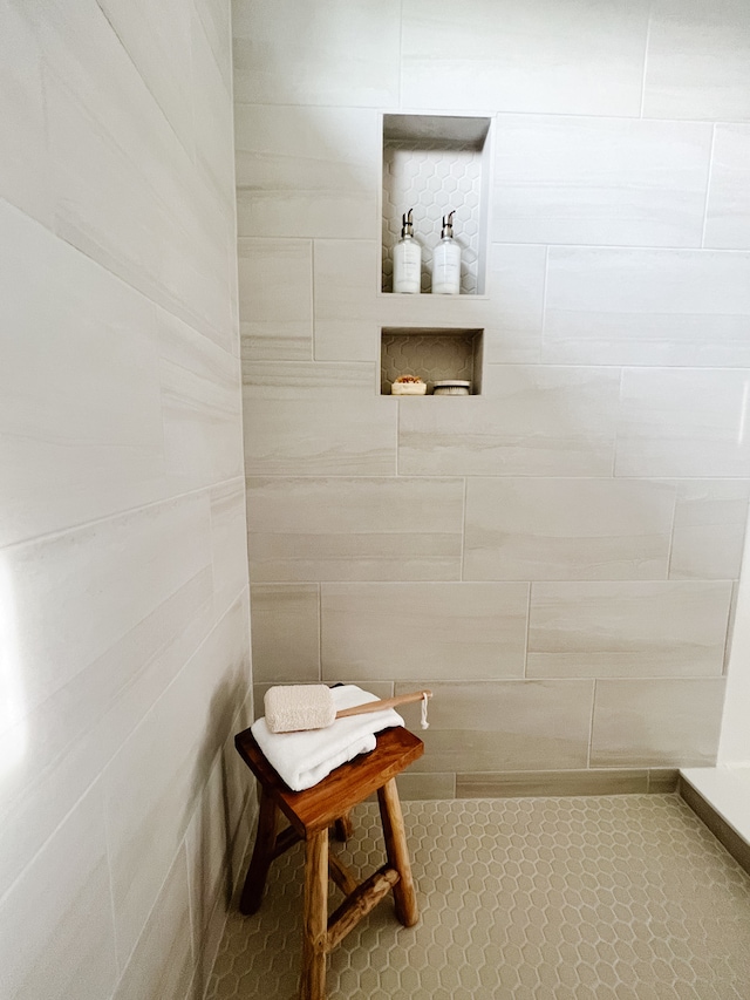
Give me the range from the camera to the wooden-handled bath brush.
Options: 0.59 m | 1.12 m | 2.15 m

1.12 m

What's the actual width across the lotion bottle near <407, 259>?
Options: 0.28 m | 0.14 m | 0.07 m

0.07 m

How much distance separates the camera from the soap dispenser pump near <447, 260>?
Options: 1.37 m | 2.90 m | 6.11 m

1.37 m

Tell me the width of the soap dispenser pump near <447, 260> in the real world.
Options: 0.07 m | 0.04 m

0.07 m

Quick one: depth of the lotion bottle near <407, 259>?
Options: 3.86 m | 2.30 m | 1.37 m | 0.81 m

1.37 m

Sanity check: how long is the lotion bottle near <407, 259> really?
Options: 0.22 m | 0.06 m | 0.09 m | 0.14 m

0.22 m

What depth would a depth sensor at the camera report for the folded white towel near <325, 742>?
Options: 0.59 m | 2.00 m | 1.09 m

1.09 m

